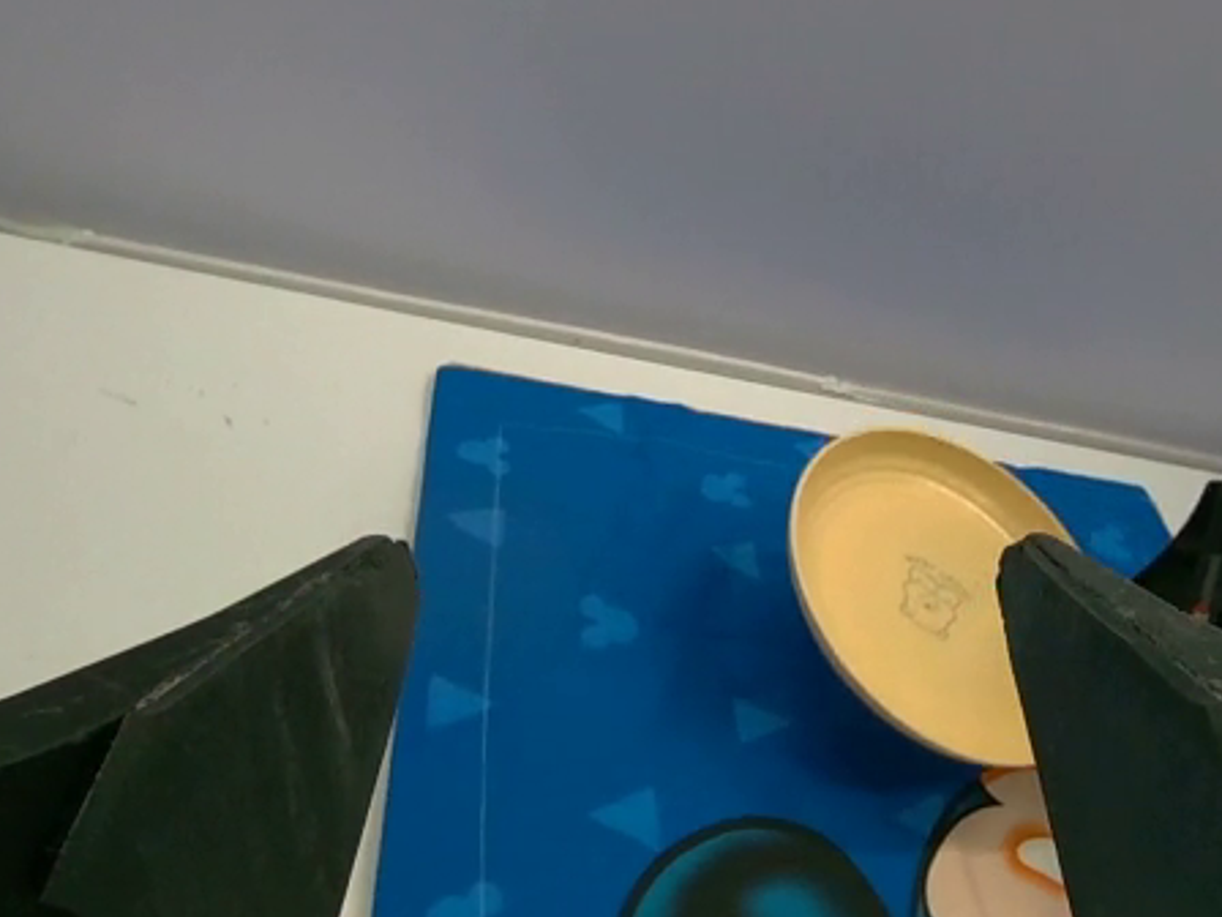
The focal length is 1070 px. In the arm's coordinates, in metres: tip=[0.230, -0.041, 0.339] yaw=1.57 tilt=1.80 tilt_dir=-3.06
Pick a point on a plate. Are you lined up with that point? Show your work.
Plate: pixel (920, 593)
Where the gripper would land, going straight down: below the picture
Offset right in the picture: about 0.196 m
Offset up in the picture: about 0.294 m
Picture right, in the arm's axes = (cos(yaw), sin(yaw)) = (cos(1.57), sin(1.57)) = (0.001, 1.000)
Picture up, in the arm's axes = (-sin(yaw), cos(yaw)) = (-1.000, 0.001)
Move = offset right * picture right + offset up * picture up = 0.196 * (0.001, 1.000) + 0.294 * (-1.000, 0.001) = (-0.294, 0.196) m
Goal = tip + move = (0.230, -0.041) + (-0.294, 0.196) = (-0.064, 0.155) m
Length of the move = sqrt((-0.294)^2 + 0.196^2) = 0.353 m
Lined up (within 0.02 m)? 0.353 >= 0.02, so no
